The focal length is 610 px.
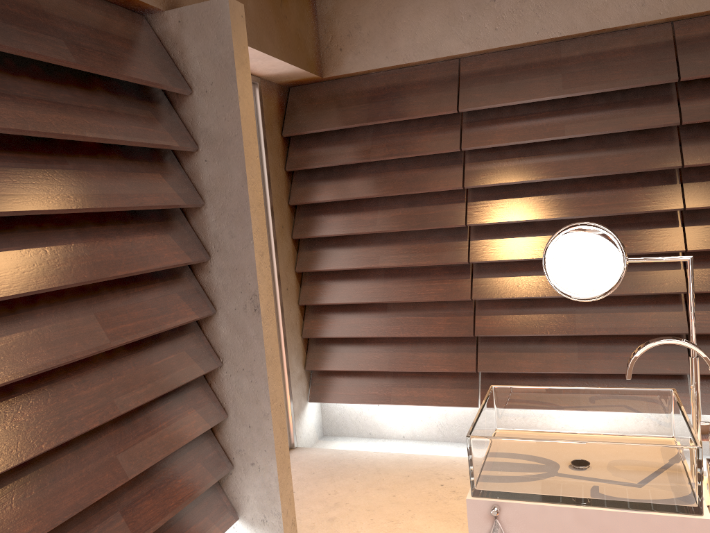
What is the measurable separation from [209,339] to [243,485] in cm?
54

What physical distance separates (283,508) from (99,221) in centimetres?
117

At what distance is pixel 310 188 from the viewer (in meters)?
3.42

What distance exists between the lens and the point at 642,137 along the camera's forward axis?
2.86m

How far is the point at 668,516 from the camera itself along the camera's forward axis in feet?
3.57

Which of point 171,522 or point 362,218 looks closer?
point 171,522

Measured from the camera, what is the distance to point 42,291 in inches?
58.5

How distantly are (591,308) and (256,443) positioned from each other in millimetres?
1765

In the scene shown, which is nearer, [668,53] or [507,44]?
[668,53]

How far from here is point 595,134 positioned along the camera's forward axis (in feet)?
9.37

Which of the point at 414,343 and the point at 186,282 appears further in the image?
the point at 414,343

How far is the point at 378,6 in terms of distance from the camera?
3207 millimetres

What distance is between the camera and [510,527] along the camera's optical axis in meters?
1.19

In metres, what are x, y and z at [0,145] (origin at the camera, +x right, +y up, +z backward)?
(-0.86, 0.29, -1.50)

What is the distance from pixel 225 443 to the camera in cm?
222

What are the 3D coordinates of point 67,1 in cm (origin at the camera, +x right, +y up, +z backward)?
(-82, 76, -176)

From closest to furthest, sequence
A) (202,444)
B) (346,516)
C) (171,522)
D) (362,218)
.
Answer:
1. (171,522)
2. (202,444)
3. (346,516)
4. (362,218)

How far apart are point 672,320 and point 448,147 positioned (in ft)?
4.37

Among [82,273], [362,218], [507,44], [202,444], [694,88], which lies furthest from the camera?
[362,218]

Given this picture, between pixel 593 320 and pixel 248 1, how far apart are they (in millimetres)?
2160

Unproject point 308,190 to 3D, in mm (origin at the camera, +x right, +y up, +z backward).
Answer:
(-256, 422, -3420)

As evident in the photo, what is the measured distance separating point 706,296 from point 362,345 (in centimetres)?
172

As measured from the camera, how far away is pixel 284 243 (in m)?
3.38
